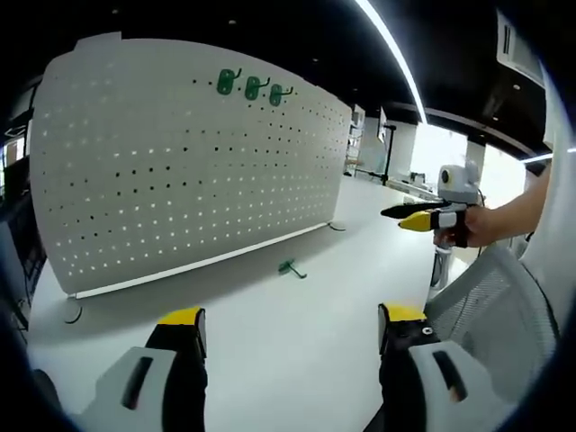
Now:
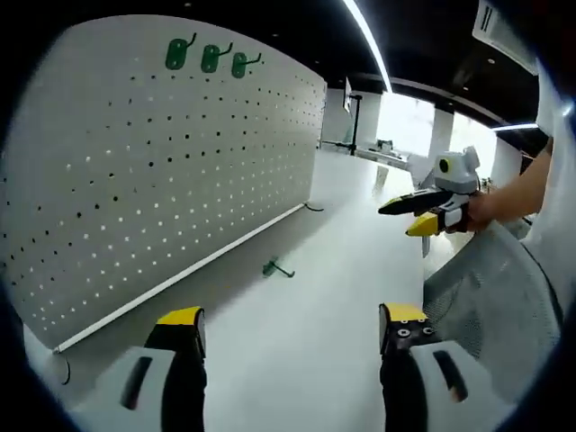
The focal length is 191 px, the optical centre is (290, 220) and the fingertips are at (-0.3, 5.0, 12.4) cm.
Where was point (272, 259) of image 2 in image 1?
[289, 260]
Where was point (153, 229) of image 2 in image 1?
[179, 219]
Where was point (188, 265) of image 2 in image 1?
[205, 257]
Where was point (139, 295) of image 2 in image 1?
[156, 273]
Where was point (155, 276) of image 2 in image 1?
[173, 260]
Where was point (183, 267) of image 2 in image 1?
[199, 258]
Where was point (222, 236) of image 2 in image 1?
[240, 238]
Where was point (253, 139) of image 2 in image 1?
[284, 158]
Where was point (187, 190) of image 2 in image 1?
[217, 193]
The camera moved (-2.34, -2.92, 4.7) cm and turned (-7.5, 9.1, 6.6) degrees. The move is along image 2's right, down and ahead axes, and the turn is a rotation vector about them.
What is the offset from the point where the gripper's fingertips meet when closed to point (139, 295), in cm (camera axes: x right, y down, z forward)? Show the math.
In image 1: (156, 273)
Lens distortion: too large to triangulate
Depth by eye ≈ 19.4 cm
Right of the camera ≈ -21.6 cm
Down from the camera ≈ 10.8 cm
From the fingertips = (right, down, depth) - fingertips = (-21.6, 10.8, 19.4) - (-0.3, 5.0, 12.4) = (-21.3, 5.8, 7.0) cm
Would the fingertips close on that exact spot? no
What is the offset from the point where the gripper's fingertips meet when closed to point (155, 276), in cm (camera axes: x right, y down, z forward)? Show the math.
In image 1: (173, 260)
Lens distortion: too large to triangulate
Depth by eye ≈ 21.4 cm
Right of the camera ≈ -19.4 cm
Down from the camera ≈ 8.1 cm
From the fingertips = (right, down, depth) - fingertips = (-19.4, 8.1, 21.4) - (-0.3, 5.0, 12.4) = (-19.1, 3.1, 9.0) cm
Would the fingertips close on that exact spot? no
